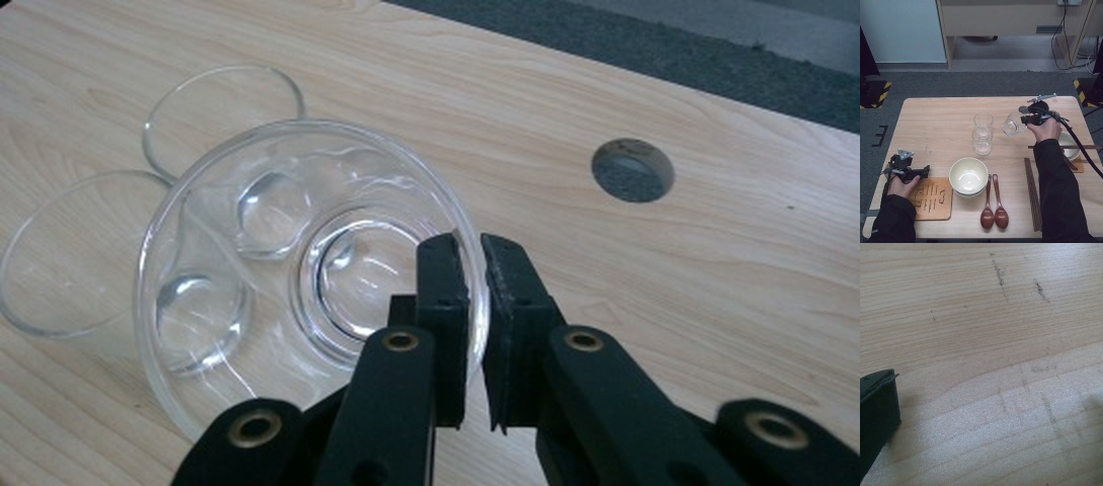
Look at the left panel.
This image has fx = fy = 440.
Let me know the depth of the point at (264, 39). 35 centimetres from the camera.
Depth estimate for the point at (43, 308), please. Close to 17 centimetres.
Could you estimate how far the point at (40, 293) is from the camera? 17 centimetres or so.
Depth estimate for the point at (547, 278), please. It's about 24 centimetres away.
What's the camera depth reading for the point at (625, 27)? Roughly 120 centimetres.
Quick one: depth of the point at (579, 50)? Roughly 117 centimetres from the viewpoint.
